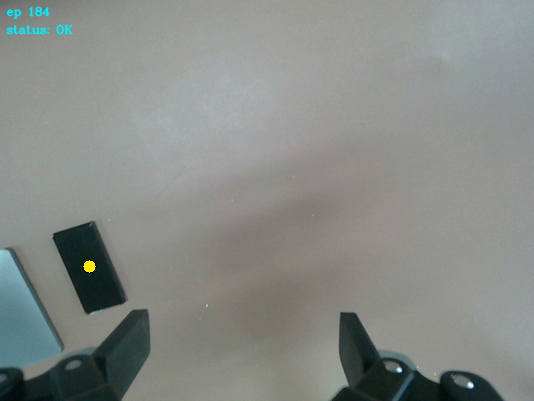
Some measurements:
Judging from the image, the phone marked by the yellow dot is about 0.157 m long.
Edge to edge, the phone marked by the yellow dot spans 0.078 m.
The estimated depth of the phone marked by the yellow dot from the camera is 0.559 m.
